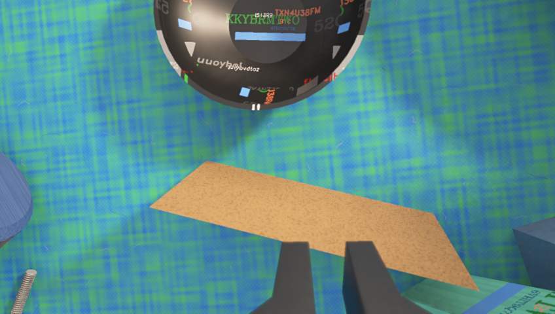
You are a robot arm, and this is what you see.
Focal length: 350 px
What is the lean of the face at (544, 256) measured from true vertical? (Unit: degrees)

About 0°

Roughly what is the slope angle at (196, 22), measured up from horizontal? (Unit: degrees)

About 41°

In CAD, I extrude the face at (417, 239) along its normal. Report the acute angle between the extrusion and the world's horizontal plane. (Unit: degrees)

About 17°

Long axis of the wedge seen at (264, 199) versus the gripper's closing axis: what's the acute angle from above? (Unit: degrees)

About 14°

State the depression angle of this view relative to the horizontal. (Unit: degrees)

About 84°

